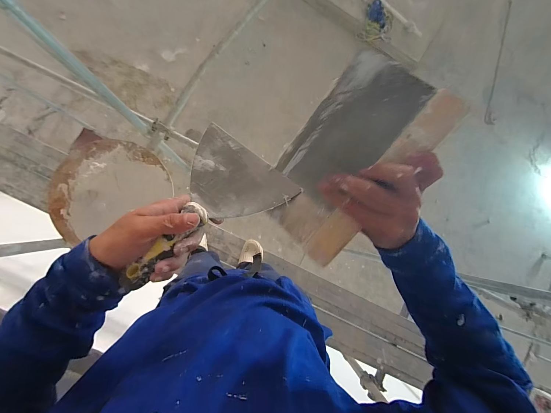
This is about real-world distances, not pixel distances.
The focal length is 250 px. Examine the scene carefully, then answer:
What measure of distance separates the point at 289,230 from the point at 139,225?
0.503 ft

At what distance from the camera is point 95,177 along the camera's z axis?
1249mm

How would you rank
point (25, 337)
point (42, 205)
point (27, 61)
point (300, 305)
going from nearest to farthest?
point (25, 337) → point (300, 305) → point (42, 205) → point (27, 61)

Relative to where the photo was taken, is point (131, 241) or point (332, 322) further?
point (332, 322)

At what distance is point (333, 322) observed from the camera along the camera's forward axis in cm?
137.2

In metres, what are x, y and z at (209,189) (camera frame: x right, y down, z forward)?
(-0.076, -0.020, 0.290)

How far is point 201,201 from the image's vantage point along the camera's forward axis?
286 millimetres

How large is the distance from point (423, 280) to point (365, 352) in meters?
1.32

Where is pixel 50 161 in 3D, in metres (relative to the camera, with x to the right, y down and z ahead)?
(-1.105, -0.222, 1.241)

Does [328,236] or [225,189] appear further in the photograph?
[225,189]

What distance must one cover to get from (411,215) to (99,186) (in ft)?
4.71

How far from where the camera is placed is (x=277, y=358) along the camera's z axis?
0.871 feet

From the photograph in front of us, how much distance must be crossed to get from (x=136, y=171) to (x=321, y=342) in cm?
126.2

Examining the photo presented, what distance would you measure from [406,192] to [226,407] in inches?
9.23

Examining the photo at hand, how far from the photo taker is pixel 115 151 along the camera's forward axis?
4.225ft

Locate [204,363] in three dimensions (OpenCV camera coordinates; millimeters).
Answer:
(-68, 151, 241)

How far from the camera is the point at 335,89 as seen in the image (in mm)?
261

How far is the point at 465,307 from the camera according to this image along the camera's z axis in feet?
0.95

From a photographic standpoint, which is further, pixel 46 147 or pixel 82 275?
pixel 46 147

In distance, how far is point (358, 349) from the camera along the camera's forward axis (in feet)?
4.48

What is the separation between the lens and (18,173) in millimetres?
1236

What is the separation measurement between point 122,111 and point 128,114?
0.205ft

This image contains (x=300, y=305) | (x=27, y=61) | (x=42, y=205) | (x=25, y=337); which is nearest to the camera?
(x=25, y=337)
